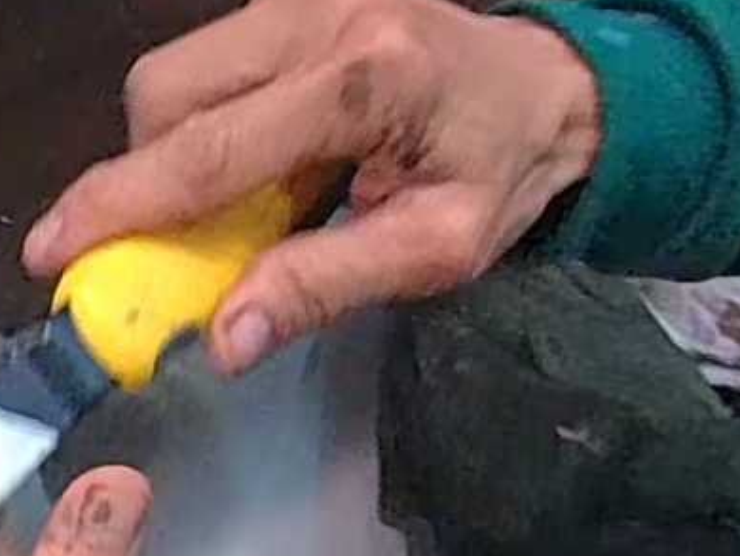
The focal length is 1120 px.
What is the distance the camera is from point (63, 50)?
37.17 inches

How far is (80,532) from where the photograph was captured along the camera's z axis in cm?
21.2

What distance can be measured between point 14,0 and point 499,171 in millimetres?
746

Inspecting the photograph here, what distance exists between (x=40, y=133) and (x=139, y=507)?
32.80 inches

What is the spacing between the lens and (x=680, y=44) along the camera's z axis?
0.336 meters

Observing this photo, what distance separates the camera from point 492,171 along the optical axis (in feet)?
0.886

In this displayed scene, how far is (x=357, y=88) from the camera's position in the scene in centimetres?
24.6

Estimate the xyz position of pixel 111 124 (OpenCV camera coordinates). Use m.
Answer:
(-0.232, -0.138, 0.987)

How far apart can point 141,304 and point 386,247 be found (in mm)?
59

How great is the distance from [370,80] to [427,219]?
37 mm

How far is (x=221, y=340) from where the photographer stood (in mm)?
250

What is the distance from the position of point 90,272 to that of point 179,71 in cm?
5.8

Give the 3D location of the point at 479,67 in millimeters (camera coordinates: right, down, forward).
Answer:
(26, -50, 272)

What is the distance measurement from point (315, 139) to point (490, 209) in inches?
1.83

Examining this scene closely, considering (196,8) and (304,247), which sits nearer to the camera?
(304,247)

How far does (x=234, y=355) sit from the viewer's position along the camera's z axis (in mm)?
251

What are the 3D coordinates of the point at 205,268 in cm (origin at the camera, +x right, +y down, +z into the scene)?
(-3.7, -0.2, 25.4)

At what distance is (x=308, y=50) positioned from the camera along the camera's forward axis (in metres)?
0.258

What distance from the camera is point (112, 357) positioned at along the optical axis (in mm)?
234
